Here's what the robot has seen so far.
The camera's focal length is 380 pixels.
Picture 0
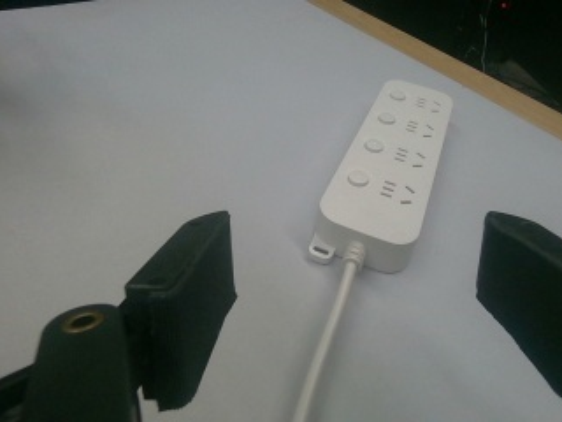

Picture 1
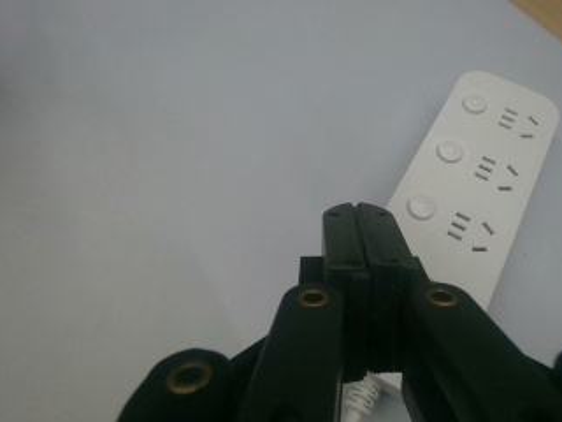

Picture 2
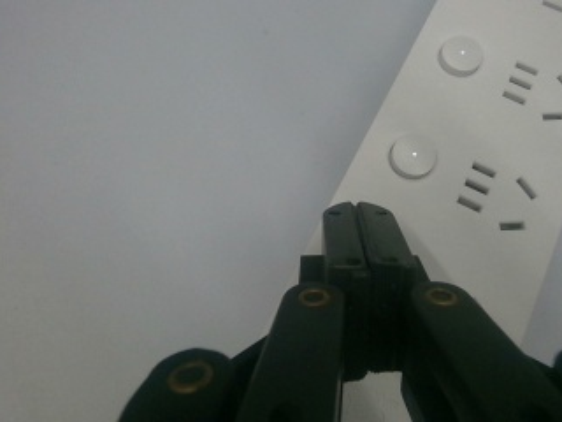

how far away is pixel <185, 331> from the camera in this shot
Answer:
14.0 centimetres
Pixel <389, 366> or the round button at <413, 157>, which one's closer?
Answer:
Pixel <389, 366>
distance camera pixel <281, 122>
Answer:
16.0 centimetres
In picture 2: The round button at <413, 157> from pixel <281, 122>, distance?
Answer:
6.3 centimetres
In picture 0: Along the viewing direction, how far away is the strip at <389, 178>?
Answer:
26.5 centimetres
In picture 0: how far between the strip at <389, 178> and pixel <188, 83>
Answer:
23.6 centimetres
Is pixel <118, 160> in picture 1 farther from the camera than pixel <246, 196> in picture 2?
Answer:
Yes
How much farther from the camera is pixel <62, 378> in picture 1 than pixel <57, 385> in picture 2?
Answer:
6.6 centimetres
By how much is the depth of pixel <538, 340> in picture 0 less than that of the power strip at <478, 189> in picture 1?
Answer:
12.6 centimetres
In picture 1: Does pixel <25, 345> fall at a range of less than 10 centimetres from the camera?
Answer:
No
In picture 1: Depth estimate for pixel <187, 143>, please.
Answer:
26.7 centimetres
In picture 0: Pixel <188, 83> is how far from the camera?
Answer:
39.3 centimetres
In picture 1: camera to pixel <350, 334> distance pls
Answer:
7.8 centimetres
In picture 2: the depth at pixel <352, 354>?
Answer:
7.7 centimetres
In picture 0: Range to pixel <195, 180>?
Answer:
29.9 centimetres
